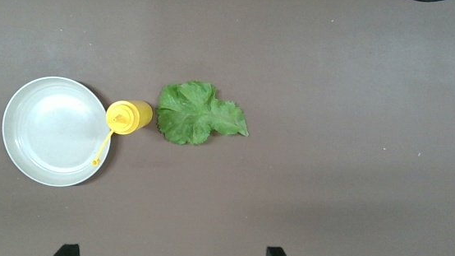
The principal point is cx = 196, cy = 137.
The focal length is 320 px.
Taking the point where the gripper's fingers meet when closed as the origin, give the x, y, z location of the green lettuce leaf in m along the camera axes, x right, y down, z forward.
[0.015, -0.103, 0.393]

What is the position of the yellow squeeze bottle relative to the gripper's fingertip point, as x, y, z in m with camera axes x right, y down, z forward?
[-0.079, -0.089, 0.267]

